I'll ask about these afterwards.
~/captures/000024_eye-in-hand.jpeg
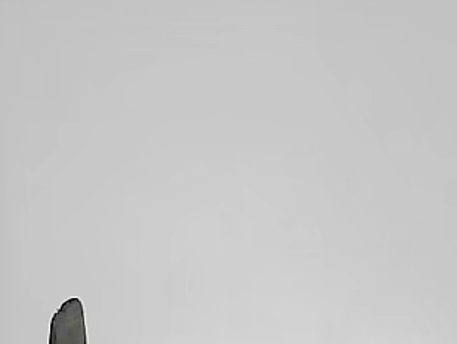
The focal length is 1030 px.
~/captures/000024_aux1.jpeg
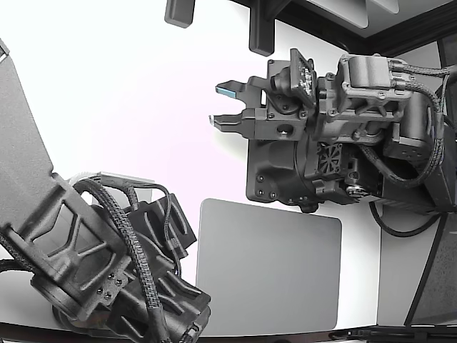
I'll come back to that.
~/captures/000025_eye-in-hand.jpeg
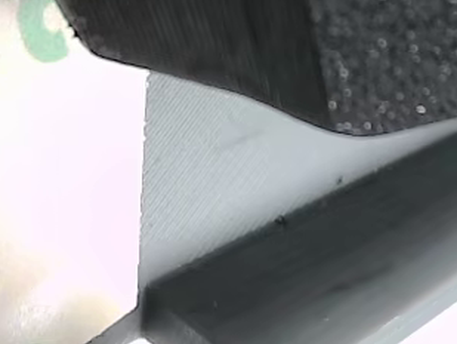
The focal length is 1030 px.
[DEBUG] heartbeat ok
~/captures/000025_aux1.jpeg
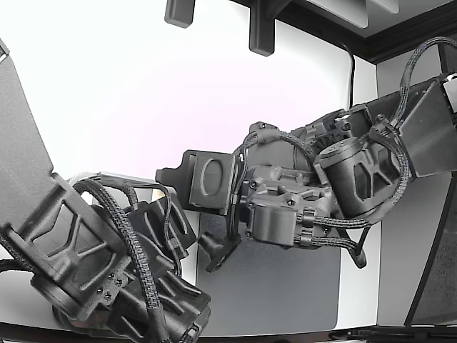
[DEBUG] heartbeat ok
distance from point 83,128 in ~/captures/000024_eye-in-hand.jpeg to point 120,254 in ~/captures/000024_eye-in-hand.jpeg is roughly 5 cm
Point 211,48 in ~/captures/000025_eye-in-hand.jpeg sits 7 cm from the camera.
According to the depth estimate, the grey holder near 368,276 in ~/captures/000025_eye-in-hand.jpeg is 13 cm from the camera.
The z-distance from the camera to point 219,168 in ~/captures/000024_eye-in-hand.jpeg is 32 cm.
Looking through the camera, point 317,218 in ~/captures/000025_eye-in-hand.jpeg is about 14 cm away.
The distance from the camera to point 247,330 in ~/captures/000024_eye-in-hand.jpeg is 29 cm.
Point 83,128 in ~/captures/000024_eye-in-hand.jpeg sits 33 cm from the camera.
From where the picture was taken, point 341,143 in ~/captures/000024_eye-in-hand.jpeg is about 32 cm away.
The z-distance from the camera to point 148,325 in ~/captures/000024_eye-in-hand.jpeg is 29 cm.
